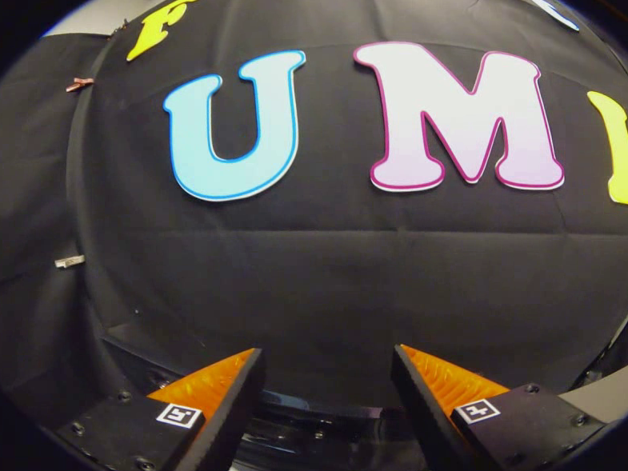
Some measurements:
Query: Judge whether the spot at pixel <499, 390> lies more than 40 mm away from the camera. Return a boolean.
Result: True
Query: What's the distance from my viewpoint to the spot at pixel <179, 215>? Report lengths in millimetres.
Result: 499 mm.
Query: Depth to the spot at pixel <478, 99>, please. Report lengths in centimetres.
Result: 30.1 cm.
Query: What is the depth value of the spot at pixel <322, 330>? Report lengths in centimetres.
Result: 47.4 cm.
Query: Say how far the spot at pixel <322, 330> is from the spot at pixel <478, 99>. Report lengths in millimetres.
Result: 550 mm.
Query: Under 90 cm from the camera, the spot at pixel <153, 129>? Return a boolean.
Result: True
